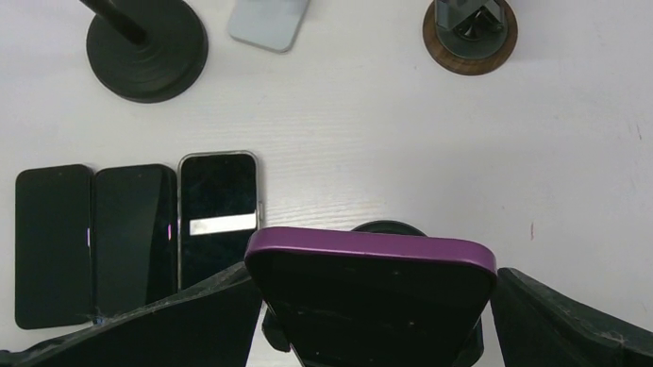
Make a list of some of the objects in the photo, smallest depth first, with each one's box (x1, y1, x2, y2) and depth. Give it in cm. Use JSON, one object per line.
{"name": "black smartphone", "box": [93, 164, 177, 317], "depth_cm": 36.5}
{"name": "black smartphone", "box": [15, 164, 92, 329], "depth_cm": 36.8}
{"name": "black smartphone", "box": [178, 151, 261, 289], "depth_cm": 37.3}
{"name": "black round base stand", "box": [352, 220, 427, 237], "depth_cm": 37.8}
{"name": "black round base stand", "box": [81, 0, 209, 103], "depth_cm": 38.0}

